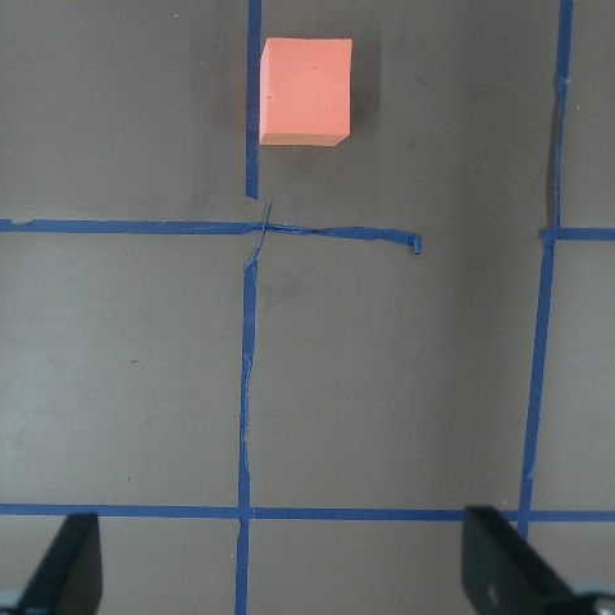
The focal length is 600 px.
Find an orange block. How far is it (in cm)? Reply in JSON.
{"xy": [305, 71], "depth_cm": 39.7}
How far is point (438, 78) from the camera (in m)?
0.454
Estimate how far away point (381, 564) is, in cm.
51.1
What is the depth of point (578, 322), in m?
0.480
